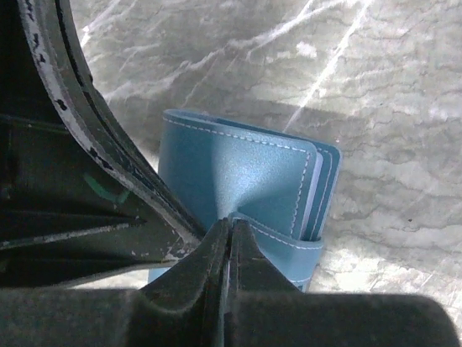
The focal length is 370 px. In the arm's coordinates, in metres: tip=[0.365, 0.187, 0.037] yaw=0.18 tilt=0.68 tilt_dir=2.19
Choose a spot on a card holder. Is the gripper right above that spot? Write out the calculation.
Card holder: pixel (247, 172)
Spot straight below the gripper: (254, 204)
Gap right in the picture ≈ 0.004 m
Gap up in the picture ≈ 0.022 m
Picture right, in the arm's axes = (cos(yaw), sin(yaw)) = (cos(0.18), sin(0.18)) = (0.984, 0.179)
Picture up, in the arm's axes = (-sin(yaw), cos(yaw)) = (-0.179, 0.984)
Move = gap right × picture right + gap up × picture up = 0.004 × (0.984, 0.179) + 0.022 × (-0.179, 0.984) = (0.000, 0.022) m
Goal = tip + move = (0.365, 0.187) + (0.000, 0.022) = (0.365, 0.209) m
Distance to move = √(0.000² + 0.022²) = 0.022 m
Lined up (within 0.02 m)? 0.022 ≥ 0.02, so no
